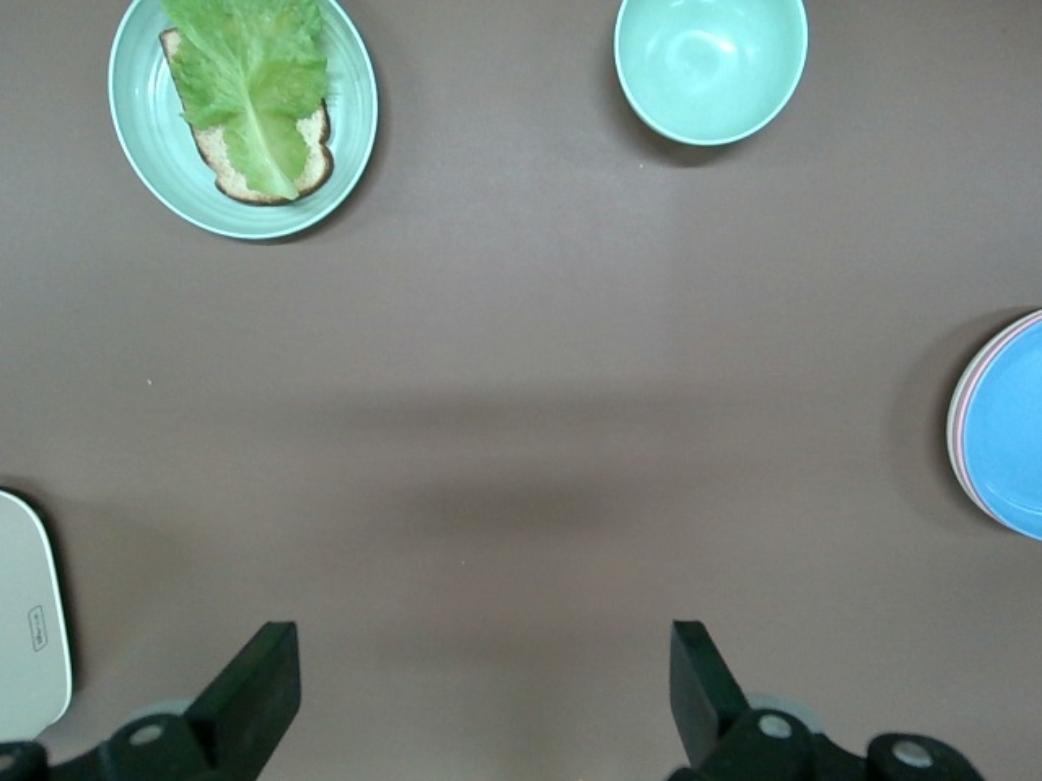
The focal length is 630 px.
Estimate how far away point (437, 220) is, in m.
0.506
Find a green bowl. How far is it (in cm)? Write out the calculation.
Pixel: (710, 69)
Edges: (617, 72), (801, 72)
Size in the image = 801 - 617 = 184 px
Actual size: about 12.6 cm
Distance = focal length * actual size / size in the image = 630 * 12.6 / 184 = 43.1 cm
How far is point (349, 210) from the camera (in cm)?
50.4
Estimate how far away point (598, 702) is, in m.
0.590
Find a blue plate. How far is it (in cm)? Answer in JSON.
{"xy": [153, 134], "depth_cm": 47.7}
